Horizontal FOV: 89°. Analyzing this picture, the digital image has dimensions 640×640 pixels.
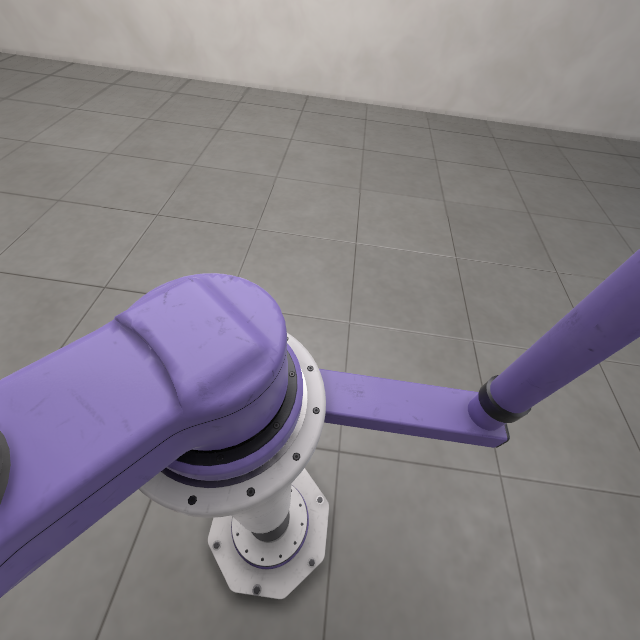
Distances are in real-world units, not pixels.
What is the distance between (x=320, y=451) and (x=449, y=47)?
3515 mm

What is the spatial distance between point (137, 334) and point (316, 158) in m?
2.644

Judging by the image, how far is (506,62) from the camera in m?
2.883

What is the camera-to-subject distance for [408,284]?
1.754 metres

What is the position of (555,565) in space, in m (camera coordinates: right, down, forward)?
(0.755, 0.787, 1.038)

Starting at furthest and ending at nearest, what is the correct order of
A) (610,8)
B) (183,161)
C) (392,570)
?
(610,8)
(183,161)
(392,570)

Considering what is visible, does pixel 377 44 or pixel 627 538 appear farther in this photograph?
pixel 377 44

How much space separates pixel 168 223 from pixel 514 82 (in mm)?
3321

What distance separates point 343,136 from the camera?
9.097 ft

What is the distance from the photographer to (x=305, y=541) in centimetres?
98.5

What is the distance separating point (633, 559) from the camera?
3.496 ft

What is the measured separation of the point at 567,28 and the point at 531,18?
12.48 inches

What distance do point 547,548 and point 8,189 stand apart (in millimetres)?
3190

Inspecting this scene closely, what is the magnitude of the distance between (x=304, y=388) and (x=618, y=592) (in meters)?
1.434

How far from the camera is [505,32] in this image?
2.732 metres

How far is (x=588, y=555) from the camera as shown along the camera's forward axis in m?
1.062

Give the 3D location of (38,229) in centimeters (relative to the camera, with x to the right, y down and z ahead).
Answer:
(-154.6, -49.7, 177.9)

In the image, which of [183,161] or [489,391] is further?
[183,161]

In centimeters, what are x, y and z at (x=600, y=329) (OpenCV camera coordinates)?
(15.2, 0.5, 17.5)

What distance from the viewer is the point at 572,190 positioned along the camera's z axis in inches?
99.52

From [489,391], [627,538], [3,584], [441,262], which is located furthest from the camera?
[441,262]

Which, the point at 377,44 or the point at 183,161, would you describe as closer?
the point at 183,161

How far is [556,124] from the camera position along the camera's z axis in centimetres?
320.8
